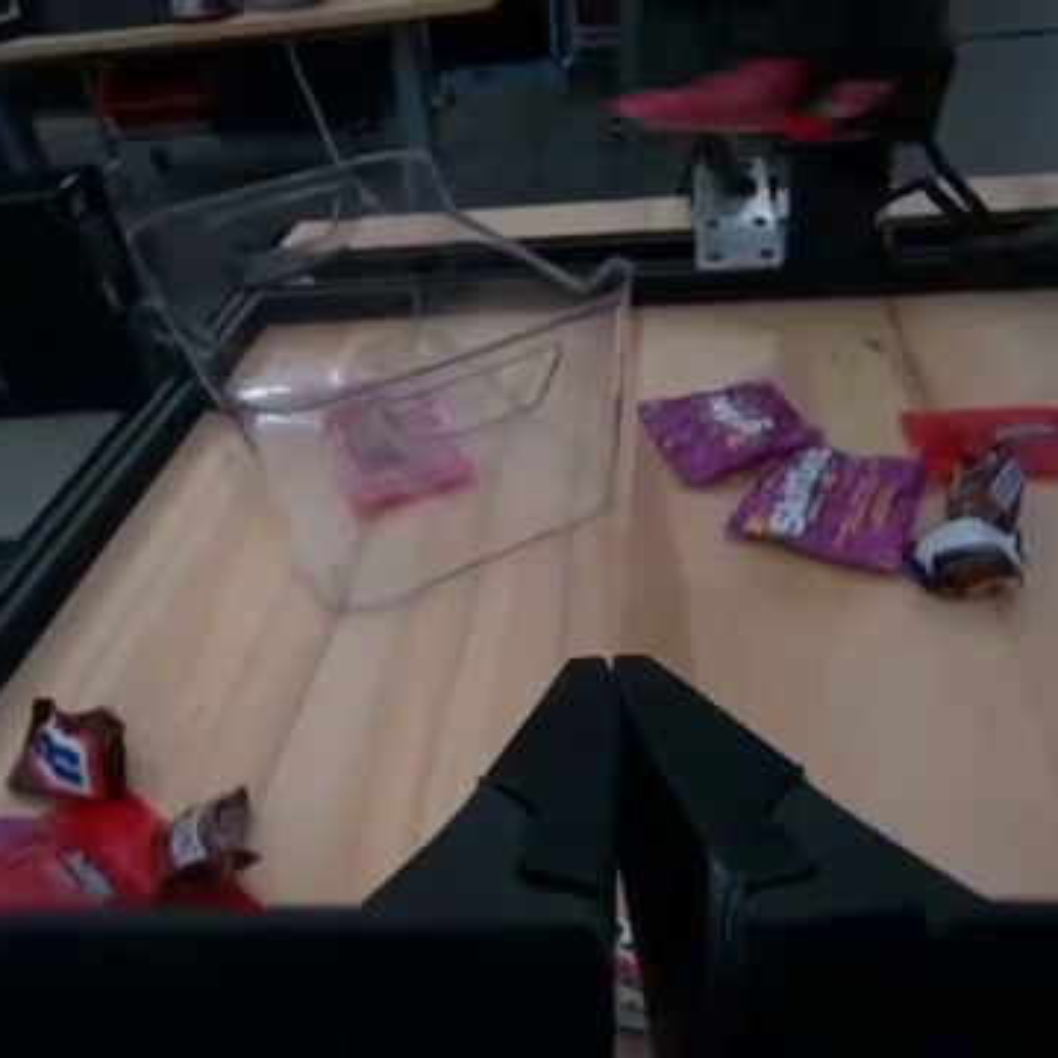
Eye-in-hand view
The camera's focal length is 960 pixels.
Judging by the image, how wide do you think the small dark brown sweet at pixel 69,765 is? About 4cm
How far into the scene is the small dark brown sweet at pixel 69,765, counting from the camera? About 33cm
